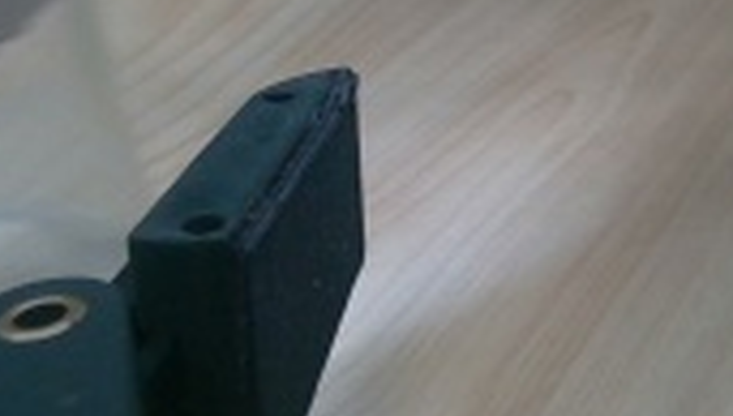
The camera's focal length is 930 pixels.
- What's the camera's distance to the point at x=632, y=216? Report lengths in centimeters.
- about 20.7 cm
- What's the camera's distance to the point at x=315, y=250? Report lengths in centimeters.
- about 8.8 cm
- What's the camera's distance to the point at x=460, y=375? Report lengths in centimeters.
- about 17.9 cm
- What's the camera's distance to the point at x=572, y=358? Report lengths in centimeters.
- about 18.0 cm
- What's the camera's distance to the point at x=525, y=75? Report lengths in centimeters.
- about 25.0 cm
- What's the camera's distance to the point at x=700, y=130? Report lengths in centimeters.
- about 22.7 cm
